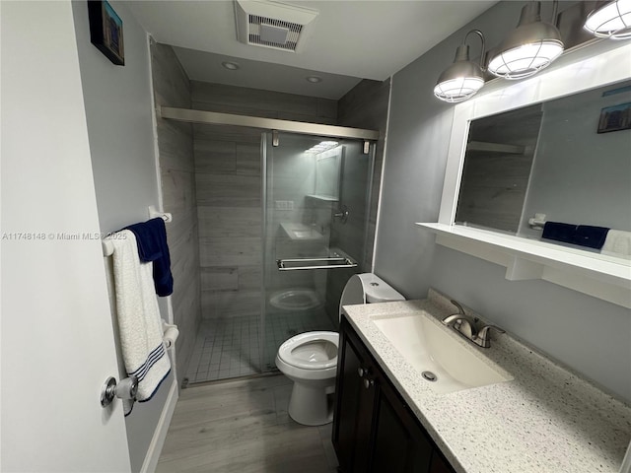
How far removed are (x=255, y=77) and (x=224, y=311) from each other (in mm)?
2376

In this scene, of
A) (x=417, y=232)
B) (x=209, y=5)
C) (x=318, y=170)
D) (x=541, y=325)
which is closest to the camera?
(x=541, y=325)

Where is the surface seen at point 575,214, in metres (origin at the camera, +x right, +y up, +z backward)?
(0.83, 0.07, -0.79)

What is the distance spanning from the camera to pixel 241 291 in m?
2.79

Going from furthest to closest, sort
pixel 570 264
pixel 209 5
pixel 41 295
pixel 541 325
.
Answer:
pixel 209 5
pixel 541 325
pixel 570 264
pixel 41 295

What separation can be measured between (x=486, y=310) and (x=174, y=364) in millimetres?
1915

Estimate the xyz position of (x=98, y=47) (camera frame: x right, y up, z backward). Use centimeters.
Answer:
(-78, 68, -89)

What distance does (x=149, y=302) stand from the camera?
3.53ft

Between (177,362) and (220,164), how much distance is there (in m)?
1.74

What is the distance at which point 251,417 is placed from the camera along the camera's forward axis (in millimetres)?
1705

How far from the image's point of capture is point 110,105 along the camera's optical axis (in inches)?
38.7

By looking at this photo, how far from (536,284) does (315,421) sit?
1.54 meters

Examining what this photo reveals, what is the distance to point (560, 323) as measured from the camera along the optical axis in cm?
83

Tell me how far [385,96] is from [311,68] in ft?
1.86

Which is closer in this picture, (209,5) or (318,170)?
(209,5)

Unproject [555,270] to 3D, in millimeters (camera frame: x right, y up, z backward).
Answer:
(785, -111, -810)

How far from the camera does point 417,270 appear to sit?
150cm

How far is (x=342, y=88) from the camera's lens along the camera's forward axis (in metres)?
2.29

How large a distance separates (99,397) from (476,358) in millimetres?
1227

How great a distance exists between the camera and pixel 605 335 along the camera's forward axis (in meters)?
0.72

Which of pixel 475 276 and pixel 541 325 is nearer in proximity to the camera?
pixel 541 325

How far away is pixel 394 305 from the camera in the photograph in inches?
52.0

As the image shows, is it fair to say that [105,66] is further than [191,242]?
No
